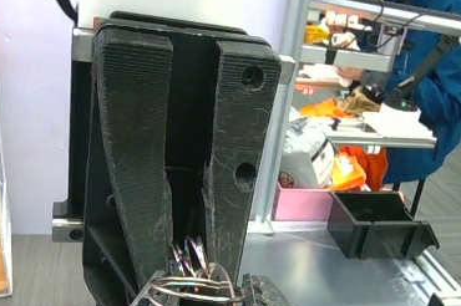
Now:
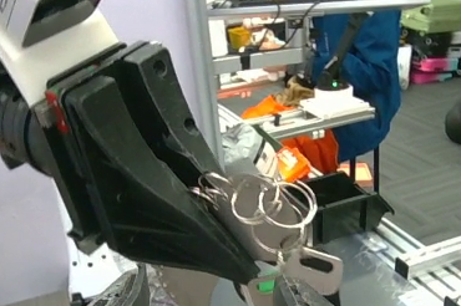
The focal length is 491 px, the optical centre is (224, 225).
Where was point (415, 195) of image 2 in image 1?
[443, 237]
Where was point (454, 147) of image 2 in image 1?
out of view
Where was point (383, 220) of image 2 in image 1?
[424, 253]
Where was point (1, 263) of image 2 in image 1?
[37, 191]
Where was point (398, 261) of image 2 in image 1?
[433, 297]
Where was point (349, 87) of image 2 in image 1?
[417, 111]
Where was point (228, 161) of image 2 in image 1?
[287, 151]
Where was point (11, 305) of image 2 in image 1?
[35, 236]
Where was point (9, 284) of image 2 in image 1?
[38, 214]
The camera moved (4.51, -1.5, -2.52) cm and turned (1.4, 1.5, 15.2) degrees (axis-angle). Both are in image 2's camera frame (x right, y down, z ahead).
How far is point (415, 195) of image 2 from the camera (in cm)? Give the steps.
Same point in image 1: (443, 237)
Lens distortion: small
Corrected for the turn = (443, 237) rotated by (-1.4, -1.5, -15.2) degrees = (425, 193)
Parallax in x = 425 − 415 = 10 px
Pixels from centre = 425 − 224 = 201 px
Depth = (focal length × move right − pixels from centre × move ahead) / parallax = (491 × 4.51 − 201 × (-2.52)) / 10 = (2214.41 − (-506.52)) / 10 = 2720.93 / 10 = 272.1 cm
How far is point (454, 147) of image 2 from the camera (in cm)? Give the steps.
Same point in image 1: out of view, so can't triangulate
Estimated depth ≈ 322.0 cm
